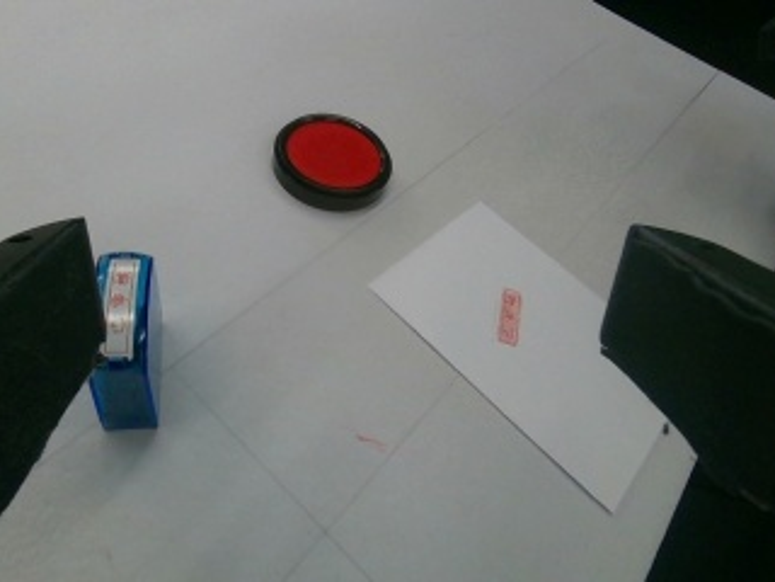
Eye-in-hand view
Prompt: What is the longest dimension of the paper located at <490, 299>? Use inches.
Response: About 5.8 in.

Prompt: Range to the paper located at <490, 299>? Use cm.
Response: That's 27.9 cm.

